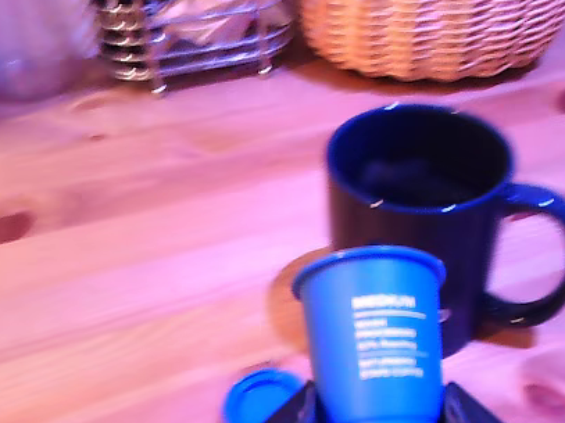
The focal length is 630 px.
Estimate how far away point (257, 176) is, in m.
0.413
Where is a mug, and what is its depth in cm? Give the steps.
Location: (421, 172)
Edge pixels: (347, 122), (548, 318)
Size in the image = √((548 − 347)² + (318 − 122)²) = 281 px
Physical size ≈ 13.1 cm
Distance = focal length × physical size ÷ size in the image = 630 × 13.1 ÷ 281 = 29.4 cm
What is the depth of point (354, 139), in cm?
29.1
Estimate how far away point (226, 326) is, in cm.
32.1
